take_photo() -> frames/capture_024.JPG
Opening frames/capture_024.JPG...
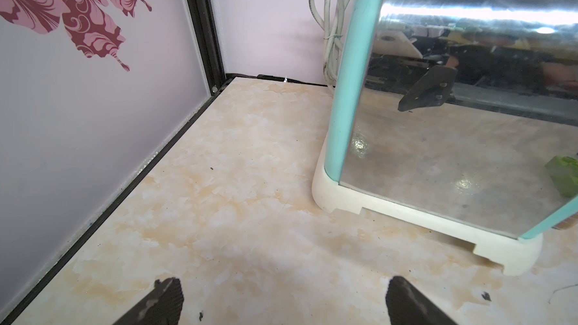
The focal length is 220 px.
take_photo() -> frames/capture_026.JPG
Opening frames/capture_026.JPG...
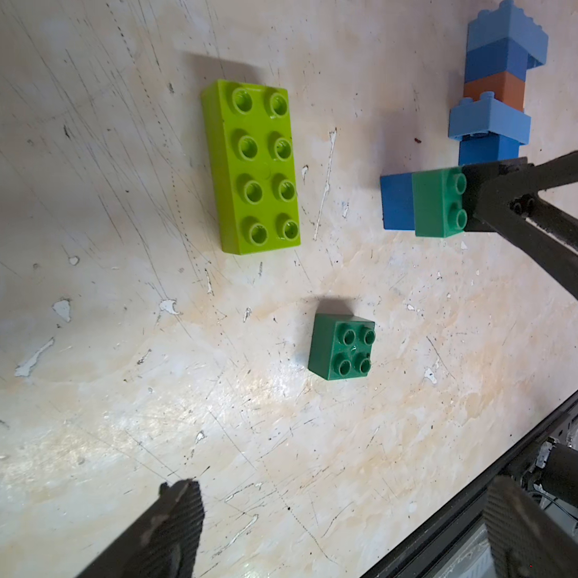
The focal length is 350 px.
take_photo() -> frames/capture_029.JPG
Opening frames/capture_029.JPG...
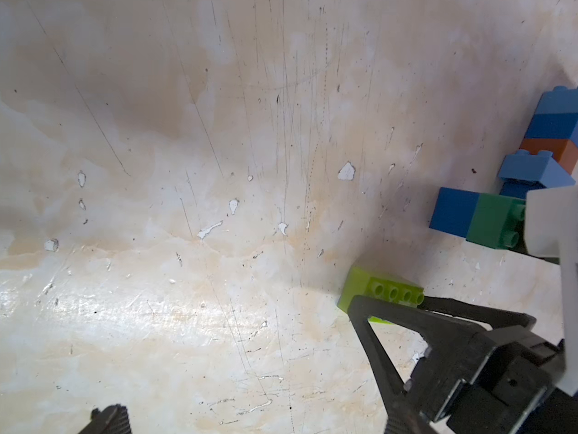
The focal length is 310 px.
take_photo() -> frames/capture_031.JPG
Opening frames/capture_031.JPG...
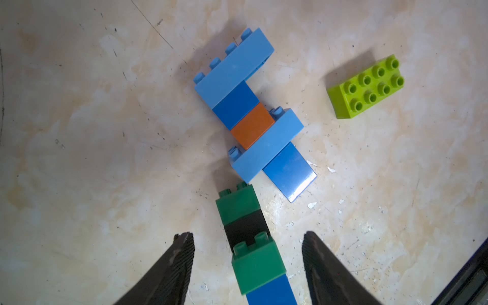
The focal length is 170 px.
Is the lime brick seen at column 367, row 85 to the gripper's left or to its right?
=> right
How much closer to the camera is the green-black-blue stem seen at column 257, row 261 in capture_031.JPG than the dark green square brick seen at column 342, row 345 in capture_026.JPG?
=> 8 centimetres
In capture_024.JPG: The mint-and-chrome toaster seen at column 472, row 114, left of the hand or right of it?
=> right
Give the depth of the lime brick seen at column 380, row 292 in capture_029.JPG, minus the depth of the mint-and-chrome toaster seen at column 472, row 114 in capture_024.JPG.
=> 9 centimetres
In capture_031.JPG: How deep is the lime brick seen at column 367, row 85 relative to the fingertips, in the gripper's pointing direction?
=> approx. 10 centimetres
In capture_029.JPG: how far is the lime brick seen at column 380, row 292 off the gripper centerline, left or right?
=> right: 9 centimetres
